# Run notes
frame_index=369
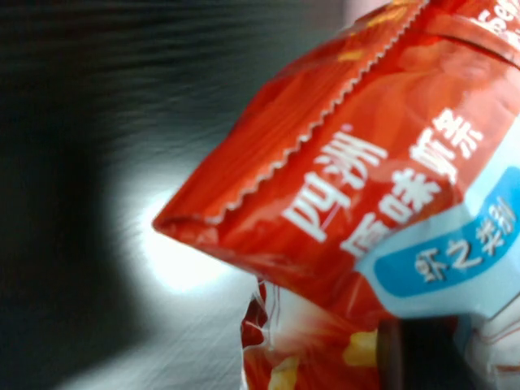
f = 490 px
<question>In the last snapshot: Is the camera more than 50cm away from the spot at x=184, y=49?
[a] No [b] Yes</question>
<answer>a</answer>
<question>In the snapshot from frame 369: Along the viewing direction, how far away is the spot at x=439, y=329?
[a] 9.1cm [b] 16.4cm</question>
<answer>a</answer>
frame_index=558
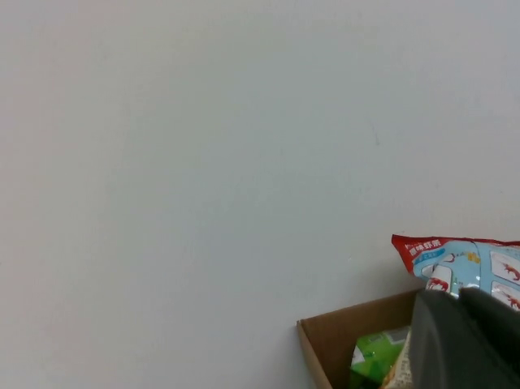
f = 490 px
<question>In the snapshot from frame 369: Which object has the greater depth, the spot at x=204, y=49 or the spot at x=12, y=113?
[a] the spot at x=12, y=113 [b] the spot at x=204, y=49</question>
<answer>b</answer>
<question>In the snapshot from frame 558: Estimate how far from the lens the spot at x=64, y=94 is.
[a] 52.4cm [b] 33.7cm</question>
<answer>a</answer>
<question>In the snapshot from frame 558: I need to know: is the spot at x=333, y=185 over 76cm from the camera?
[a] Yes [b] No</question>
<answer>b</answer>
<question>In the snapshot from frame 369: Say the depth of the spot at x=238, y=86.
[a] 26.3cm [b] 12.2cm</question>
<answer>a</answer>
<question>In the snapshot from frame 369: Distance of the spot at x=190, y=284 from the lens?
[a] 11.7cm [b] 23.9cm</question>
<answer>b</answer>
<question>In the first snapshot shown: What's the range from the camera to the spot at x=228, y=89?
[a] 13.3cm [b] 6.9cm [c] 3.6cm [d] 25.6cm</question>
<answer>d</answer>
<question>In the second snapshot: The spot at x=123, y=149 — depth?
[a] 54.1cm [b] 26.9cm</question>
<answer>a</answer>
